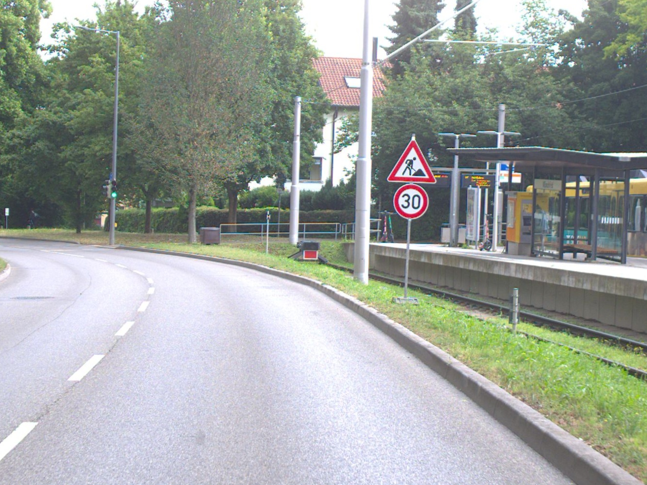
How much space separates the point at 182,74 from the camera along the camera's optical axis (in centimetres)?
6879

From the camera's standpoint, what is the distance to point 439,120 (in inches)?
3143

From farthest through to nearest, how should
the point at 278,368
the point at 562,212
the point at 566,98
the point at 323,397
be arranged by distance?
1. the point at 566,98
2. the point at 562,212
3. the point at 278,368
4. the point at 323,397

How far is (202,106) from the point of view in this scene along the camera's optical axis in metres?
70.9

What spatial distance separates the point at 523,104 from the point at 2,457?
70707 mm

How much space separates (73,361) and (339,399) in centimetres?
436

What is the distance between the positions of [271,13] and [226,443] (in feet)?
201

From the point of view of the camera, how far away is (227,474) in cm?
985

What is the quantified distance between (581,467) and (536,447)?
1.41 meters

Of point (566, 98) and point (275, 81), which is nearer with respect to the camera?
point (275, 81)

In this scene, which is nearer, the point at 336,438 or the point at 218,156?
the point at 336,438

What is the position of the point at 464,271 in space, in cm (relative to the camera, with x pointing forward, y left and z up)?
(5120, -433, -89)

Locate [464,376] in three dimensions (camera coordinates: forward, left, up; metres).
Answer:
(15.19, -1.28, -1.21)

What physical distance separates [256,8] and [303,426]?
63.0m

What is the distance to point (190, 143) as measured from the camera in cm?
7009

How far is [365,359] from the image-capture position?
17.9 meters

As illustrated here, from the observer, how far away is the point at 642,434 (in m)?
10.5

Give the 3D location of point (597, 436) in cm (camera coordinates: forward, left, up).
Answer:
(1059, -174, -122)

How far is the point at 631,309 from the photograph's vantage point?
33816mm

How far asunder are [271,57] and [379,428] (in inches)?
2382

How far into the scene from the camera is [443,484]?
956 centimetres

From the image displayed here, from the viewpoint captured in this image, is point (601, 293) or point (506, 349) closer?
point (506, 349)

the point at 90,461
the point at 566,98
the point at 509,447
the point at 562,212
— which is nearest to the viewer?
the point at 90,461
